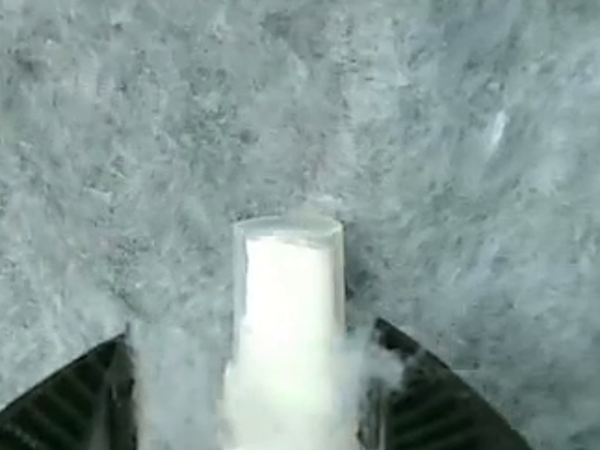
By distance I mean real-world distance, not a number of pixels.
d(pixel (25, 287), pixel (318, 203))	54 mm
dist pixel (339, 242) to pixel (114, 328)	45 mm
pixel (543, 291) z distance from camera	151 mm
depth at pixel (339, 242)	130 mm
